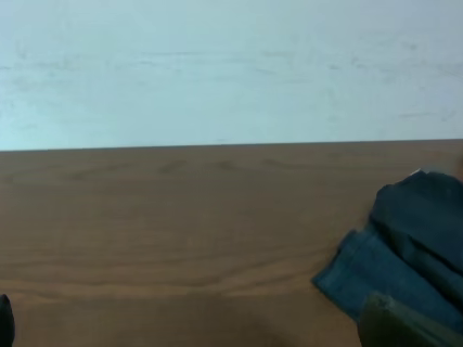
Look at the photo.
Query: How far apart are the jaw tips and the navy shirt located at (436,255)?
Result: 0.296 metres.
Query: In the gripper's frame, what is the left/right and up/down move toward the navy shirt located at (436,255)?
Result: Right: 0.214 metres / down: 0.100 metres.
